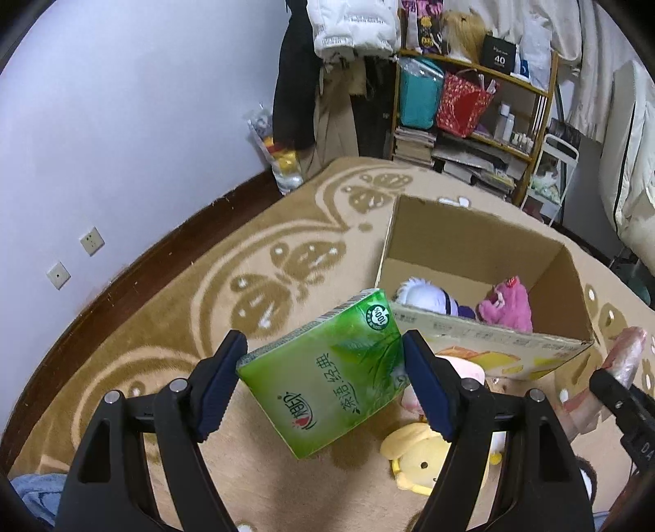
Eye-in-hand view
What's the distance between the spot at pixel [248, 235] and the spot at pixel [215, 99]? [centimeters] 85.7 centimeters.
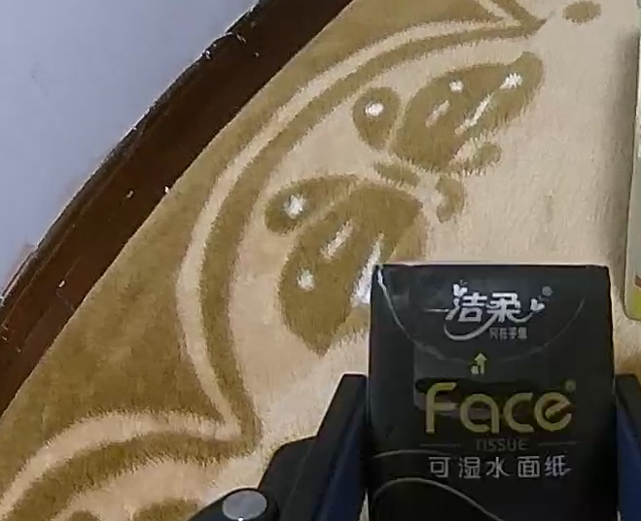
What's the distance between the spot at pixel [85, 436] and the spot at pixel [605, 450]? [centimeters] 28.5 centimeters.
